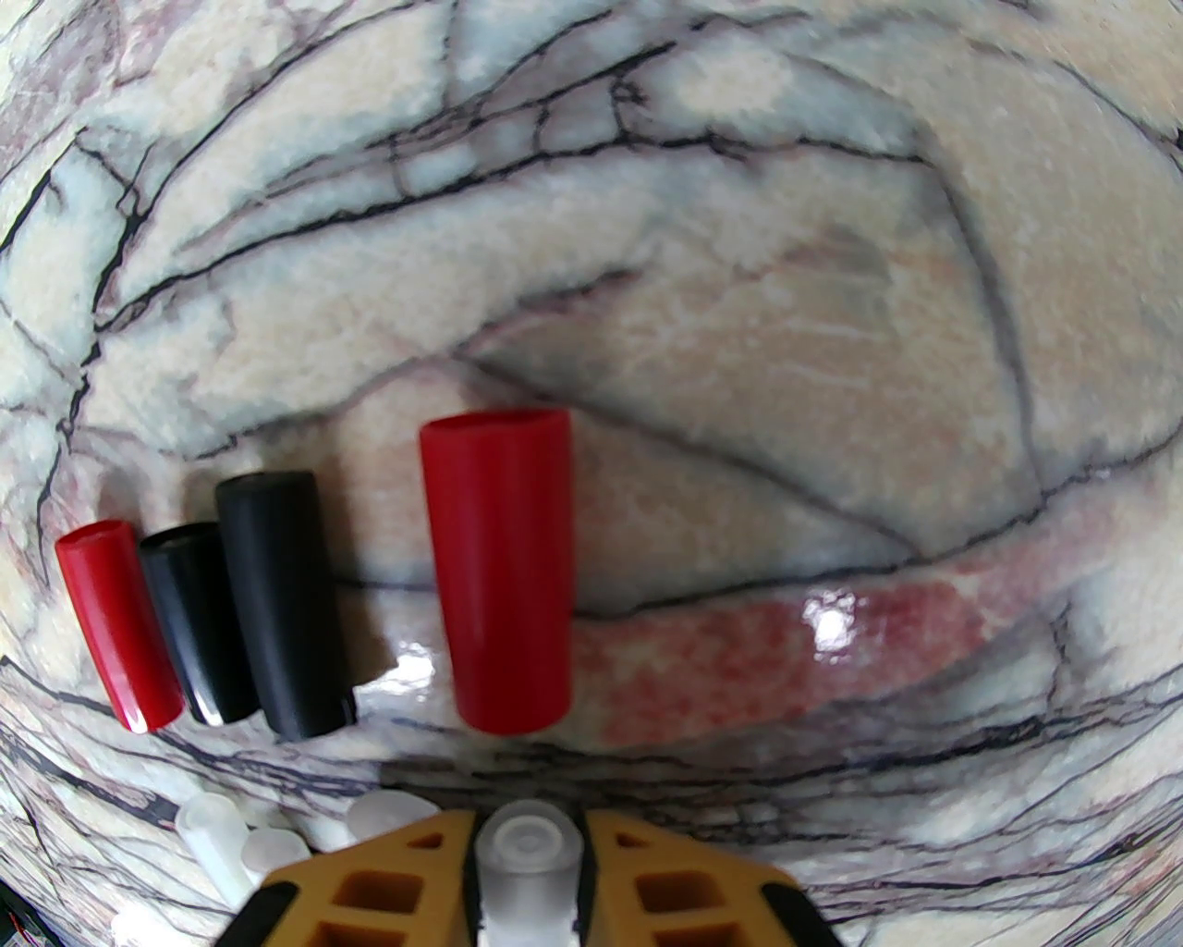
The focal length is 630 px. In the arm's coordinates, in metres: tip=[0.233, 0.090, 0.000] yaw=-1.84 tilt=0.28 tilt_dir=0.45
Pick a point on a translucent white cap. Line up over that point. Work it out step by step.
Translucent white cap: at (526, 870)
Spot straight below the gripper: (548, 789)
Offset right in the image ~ -0.002 m
Offset up in the image ~ -0.006 m
Image right, in the arm's axes = (cos(yaw), sin(yaw)) = (cos(-1.84), sin(-1.84)) = (-0.266, -0.964)
Image up, in the arm's axes = (-sin(yaw), cos(yaw)) = (0.964, -0.266)
Move = offset right * image right + offset up * image up = -0.002 * (-0.266, -0.964) + (-0.006) * (0.964, -0.266) = (-0.005, 0.004) m
Target = tip + move = (0.233, 0.090) + (-0.005, 0.004) = (0.228, 0.094) m
Length of the move = sqrt((-0.005)**2 + 0.004**2) = 0.006 m
Lined up before the move (within 0.02 m)? 0.006 < 0.02, so yes
